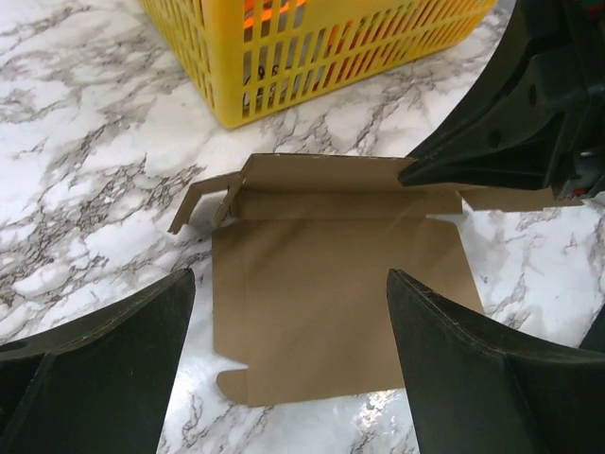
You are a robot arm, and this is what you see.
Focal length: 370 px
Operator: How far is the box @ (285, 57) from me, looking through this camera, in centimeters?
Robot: Around 31.8 centimeters.
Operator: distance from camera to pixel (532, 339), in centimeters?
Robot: Pixel (532, 339) sits about 8.1 centimeters away.
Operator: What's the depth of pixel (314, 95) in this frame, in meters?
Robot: About 0.409 meters from the camera.
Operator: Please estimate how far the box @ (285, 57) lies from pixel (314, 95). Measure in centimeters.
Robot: It's about 9.5 centimeters.
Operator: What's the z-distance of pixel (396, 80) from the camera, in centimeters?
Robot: That's 46.6 centimeters.
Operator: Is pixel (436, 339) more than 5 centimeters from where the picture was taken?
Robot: Yes
